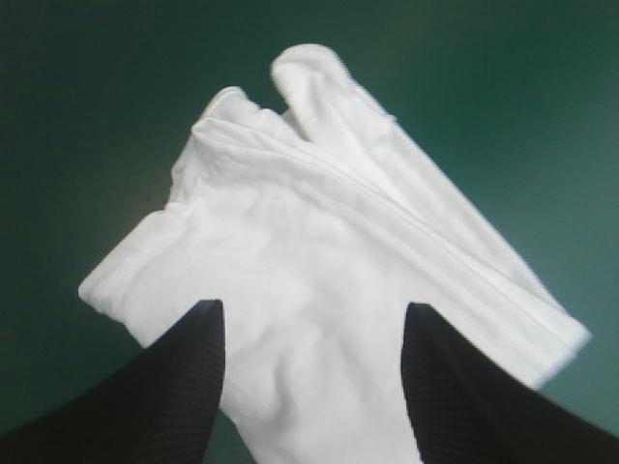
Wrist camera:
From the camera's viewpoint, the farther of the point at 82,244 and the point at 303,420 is the point at 82,244.
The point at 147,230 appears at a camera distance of 30.5 centimeters.
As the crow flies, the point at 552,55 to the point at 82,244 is 32.6 centimeters.
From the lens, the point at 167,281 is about 29.8 centimeters away.
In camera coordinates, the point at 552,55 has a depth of 30.5 centimeters.
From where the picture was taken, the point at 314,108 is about 31.1 centimeters away.
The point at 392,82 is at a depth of 31.4 centimeters.
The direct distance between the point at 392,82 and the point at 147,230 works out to 18.5 centimeters.
